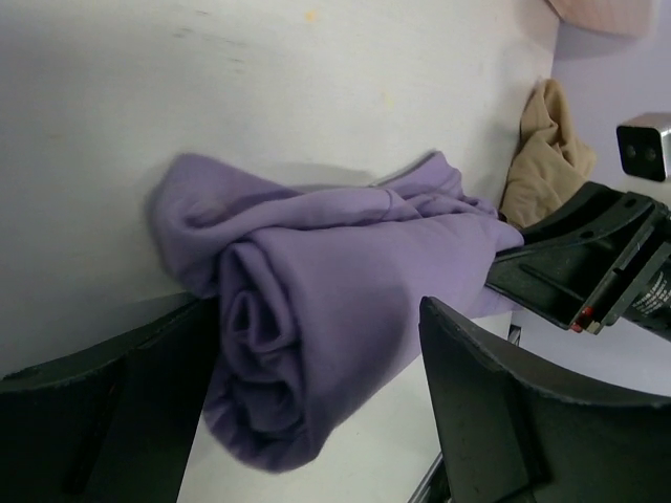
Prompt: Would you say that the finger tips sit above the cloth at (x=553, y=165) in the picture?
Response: no

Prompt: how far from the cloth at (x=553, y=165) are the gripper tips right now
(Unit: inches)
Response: 15.6

